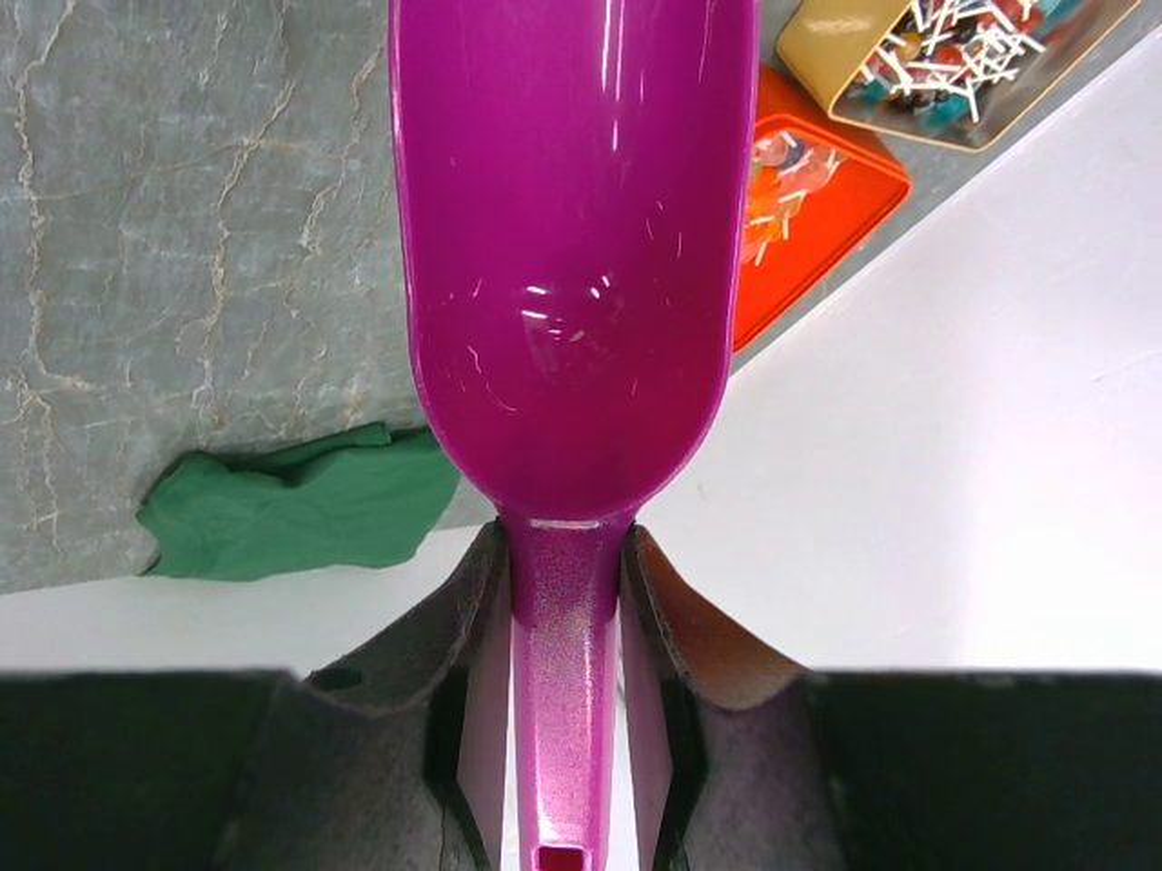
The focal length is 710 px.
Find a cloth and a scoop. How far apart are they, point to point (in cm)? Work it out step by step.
Cloth: at (356, 498), depth: about 56.2 cm
Scoop: at (574, 135), depth: about 11.2 cm
Difference across the image: about 19.9 cm
Depth difference = 56.2 - 11.2 = 45.0 cm
Distance = sqrt(difference across the image^2 + depth difference^2) = sqrt(19.9^2 + 45.0^2) = 49.2 cm
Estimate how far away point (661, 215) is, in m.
0.118
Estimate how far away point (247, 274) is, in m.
0.342
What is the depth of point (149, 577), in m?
0.597
